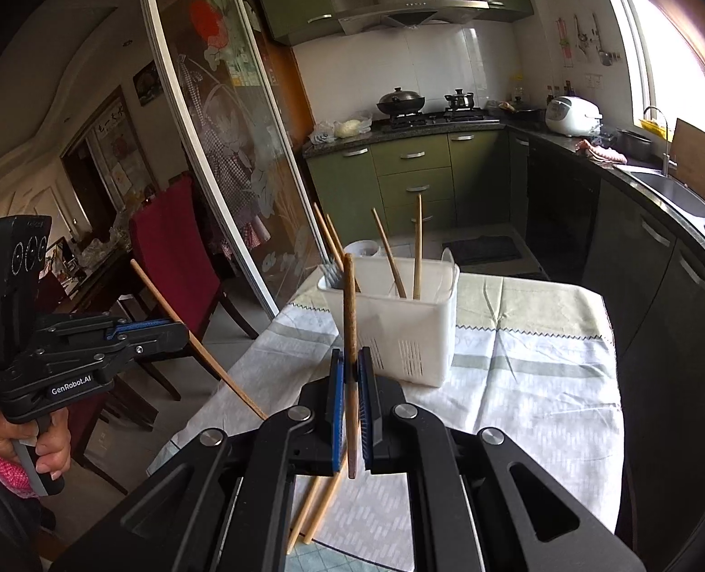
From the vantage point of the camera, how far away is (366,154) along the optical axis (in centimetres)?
154.9

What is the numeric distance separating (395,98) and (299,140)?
0.686 m

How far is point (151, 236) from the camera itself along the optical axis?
2.543 feet

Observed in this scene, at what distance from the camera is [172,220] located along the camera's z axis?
90.6cm

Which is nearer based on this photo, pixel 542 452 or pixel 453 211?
pixel 542 452

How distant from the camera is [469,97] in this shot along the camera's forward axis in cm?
143.2

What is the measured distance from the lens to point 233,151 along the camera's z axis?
0.898 metres

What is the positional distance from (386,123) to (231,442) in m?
2.067

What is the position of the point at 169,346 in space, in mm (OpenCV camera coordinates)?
(-121, 40, 155)

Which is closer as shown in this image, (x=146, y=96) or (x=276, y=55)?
(x=276, y=55)

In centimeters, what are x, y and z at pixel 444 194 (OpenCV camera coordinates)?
(59.0, -58.8, 166.1)

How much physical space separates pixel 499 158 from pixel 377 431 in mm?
1840

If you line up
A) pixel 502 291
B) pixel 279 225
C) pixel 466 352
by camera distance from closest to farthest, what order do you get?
1. pixel 466 352
2. pixel 502 291
3. pixel 279 225

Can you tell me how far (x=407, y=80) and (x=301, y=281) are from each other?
164.9cm

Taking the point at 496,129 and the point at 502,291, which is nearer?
the point at 502,291

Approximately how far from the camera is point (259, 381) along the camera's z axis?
0.415 metres

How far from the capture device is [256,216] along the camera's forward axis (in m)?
1.043

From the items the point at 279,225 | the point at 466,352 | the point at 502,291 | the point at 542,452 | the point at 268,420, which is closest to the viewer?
the point at 268,420

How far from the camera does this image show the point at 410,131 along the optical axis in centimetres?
142.9

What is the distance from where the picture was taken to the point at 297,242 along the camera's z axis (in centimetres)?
143.7

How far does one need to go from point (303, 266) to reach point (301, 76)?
1509 millimetres

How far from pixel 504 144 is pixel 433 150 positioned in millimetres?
460

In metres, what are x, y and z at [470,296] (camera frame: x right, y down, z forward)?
(0.201, 0.018, 0.447)
